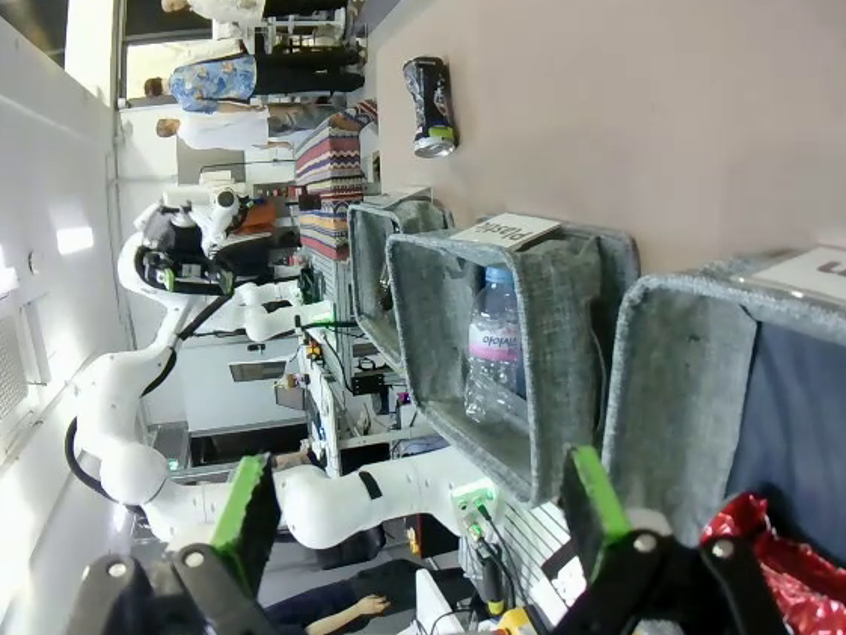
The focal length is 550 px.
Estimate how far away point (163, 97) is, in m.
4.06
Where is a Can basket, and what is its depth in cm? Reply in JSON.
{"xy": [680, 388], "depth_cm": 32.0}
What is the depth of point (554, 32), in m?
0.45
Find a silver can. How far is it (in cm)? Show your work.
Pixel: (427, 103)
Edges: (415, 108), (451, 103)
Size in pixels = √((451 − 415)² + (108 − 103)²) = 36 px
True size ≈ 4.8 cm
Depth = focal length × true size / size in pixels = 550 × 4.8 / 36 = 73.3 cm
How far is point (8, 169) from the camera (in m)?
2.54
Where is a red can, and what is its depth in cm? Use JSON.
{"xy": [778, 569], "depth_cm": 22.7}
